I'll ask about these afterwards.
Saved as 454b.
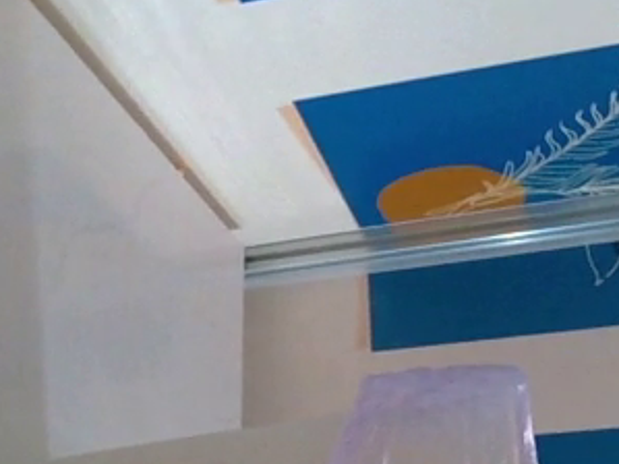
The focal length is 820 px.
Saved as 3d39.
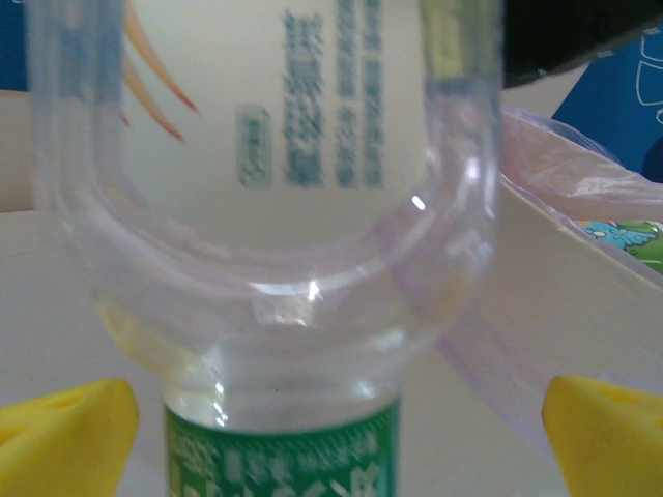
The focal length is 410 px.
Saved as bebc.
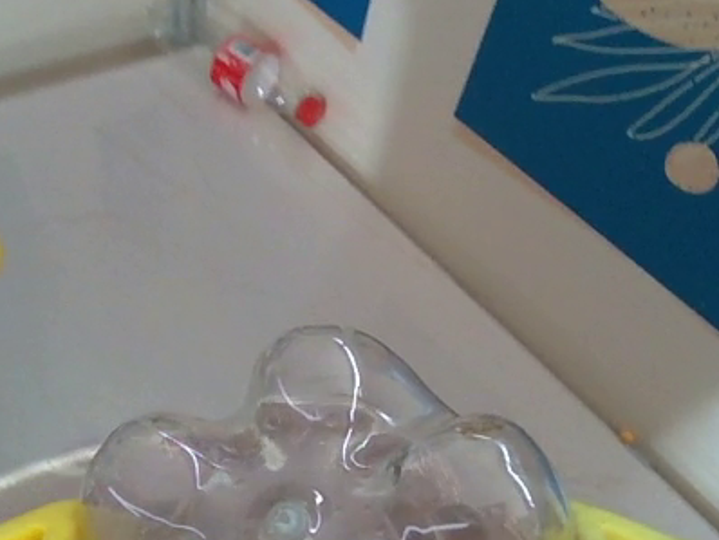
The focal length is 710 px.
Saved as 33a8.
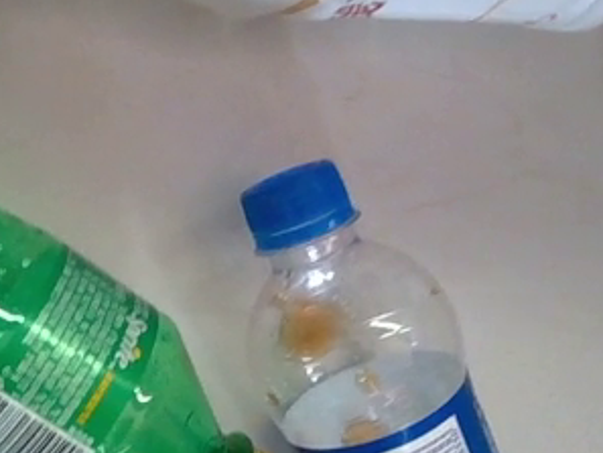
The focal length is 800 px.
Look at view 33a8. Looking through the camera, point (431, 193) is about 289 mm away.
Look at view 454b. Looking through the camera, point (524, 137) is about 788 mm away.
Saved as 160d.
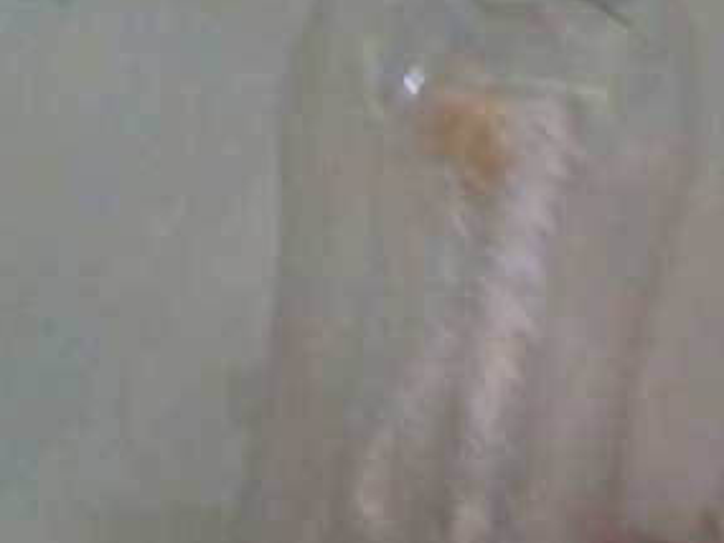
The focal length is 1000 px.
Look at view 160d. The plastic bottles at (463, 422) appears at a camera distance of 168 mm.
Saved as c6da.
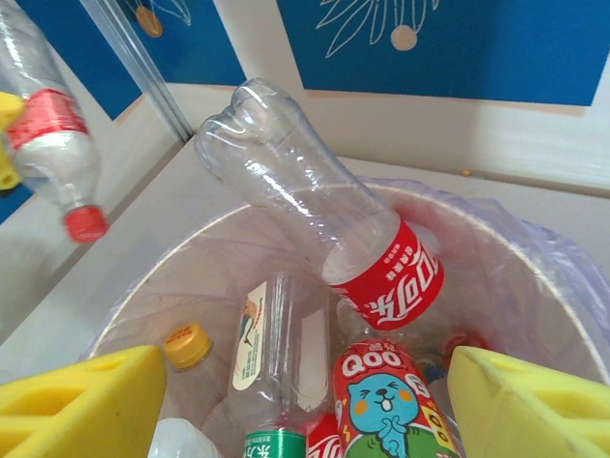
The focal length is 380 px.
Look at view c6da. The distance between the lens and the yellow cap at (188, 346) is 256 mm.
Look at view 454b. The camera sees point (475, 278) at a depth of 920 mm.
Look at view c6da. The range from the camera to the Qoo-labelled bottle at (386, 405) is 203 mm.
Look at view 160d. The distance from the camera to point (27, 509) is 173 mm.
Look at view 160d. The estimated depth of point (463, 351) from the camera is 171 mm.
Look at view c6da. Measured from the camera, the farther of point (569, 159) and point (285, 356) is point (569, 159).
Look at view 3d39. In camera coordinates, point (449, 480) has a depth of 387 mm.
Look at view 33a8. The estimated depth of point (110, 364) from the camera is 182 mm.
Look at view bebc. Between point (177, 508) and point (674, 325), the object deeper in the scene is point (674, 325).
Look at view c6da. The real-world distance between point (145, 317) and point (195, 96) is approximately 702 mm.
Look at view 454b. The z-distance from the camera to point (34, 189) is 555 mm.
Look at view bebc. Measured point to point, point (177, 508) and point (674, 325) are 522 mm apart.
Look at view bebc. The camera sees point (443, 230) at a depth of 689 mm.
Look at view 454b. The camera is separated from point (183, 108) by 742 mm.
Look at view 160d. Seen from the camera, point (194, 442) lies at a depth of 175 mm.
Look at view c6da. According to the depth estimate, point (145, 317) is 246 mm from the camera.
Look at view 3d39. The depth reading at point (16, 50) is 376 mm.
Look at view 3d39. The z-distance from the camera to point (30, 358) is 332 mm.
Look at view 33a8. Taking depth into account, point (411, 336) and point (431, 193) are 80 mm apart.
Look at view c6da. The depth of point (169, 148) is 943 mm.
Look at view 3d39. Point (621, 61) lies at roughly 619 mm from the camera.
